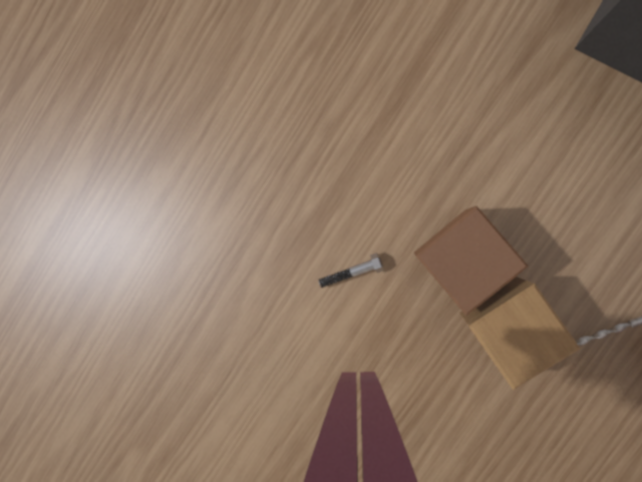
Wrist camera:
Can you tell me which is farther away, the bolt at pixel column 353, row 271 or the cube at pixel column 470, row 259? I'd go with the bolt.
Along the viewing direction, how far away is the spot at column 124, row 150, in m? 0.264 meters, roughly.
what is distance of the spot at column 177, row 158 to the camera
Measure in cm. Estimated at 25.8 centimeters.
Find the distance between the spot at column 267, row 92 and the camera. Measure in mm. It's roughly 247 millimeters from the lens.
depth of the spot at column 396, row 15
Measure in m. Roughly 0.233 meters.
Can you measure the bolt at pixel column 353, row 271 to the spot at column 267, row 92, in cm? Estimated: 11.3 centimeters.
